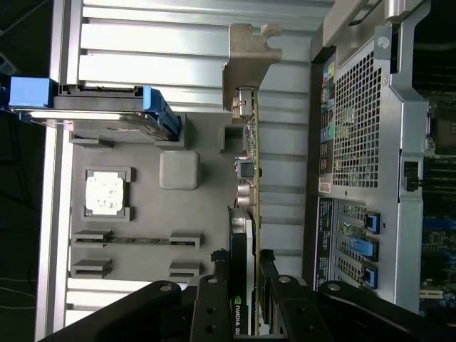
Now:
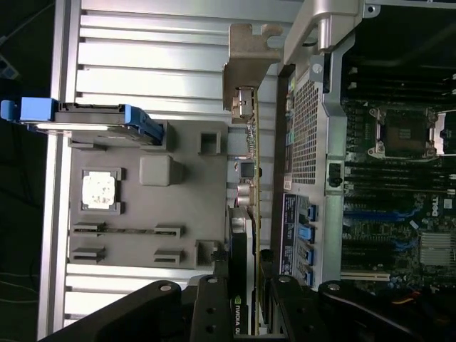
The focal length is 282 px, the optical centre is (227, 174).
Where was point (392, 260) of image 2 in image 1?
[443, 274]
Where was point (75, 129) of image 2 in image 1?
[78, 118]
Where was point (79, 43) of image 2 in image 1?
[82, 24]
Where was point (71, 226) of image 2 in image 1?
[73, 235]
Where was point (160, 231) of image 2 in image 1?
[176, 241]
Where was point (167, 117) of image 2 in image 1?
[183, 109]
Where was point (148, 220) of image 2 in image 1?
[161, 228]
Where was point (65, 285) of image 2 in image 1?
[66, 302]
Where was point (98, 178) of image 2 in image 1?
[104, 179]
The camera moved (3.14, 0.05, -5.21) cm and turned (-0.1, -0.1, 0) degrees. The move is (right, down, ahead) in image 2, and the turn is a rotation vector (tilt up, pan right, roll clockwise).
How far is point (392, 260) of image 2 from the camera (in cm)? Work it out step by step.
Same point in image 1: (443, 274)
Lens distortion: small
Corrected for the turn = (443, 274) rotated by (0.1, 0.1, 0) degrees = (444, 274)
Shift in x = 444 - 392 = 52 px
Pixels from centre = 444 - 227 = 217 px
Depth = (focal length * move right - pixels from centre * move ahead) / shift = (282 * 3.14 - 217 * (-5.21)) / 52 = (885.48 - (-1130.57)) / 52 = 2016.05 / 52 = 38.8 cm
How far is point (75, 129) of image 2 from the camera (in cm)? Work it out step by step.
Same point in image 1: (78, 118)
Lens distortion: small
Corrected for the turn = (78, 118) rotated by (0.1, 0.1, 0) degrees = (79, 118)
Shift in y = 118 - 129 = -11 px
Pixels from centre = 118 - 174 = -56 px
Depth = (focal length * move down - pixels from centre * move ahead) / shift = (282 * 0.05 - (-56) * (-5.21)) / (-11) = (14.1 - 291.76) / (-11) = -277.66 / (-11) = 25.2 cm
